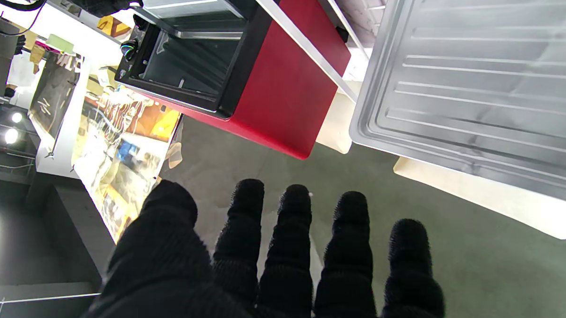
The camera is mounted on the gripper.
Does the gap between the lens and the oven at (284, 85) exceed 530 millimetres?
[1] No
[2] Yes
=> [1] No
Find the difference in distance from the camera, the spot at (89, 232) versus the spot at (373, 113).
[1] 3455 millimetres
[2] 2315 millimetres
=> [1] 3455 millimetres
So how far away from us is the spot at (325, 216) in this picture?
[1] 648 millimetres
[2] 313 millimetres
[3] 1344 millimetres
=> [1] 648 millimetres
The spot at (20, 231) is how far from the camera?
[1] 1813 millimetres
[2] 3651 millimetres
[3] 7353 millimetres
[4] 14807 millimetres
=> [2] 3651 millimetres
